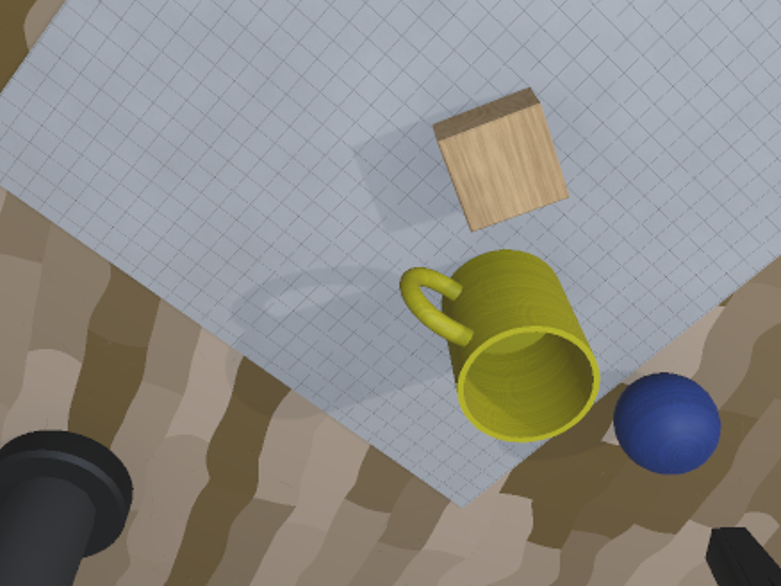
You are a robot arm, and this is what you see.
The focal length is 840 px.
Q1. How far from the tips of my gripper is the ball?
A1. 38.2 cm

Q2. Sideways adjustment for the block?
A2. Right: 7.6 cm

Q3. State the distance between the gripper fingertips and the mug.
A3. 36.9 cm

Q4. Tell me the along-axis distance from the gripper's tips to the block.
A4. 29.7 cm

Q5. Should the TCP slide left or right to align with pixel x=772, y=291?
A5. Right

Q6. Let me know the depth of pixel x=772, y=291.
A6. 47.1 cm

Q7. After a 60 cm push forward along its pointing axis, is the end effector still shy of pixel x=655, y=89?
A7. No

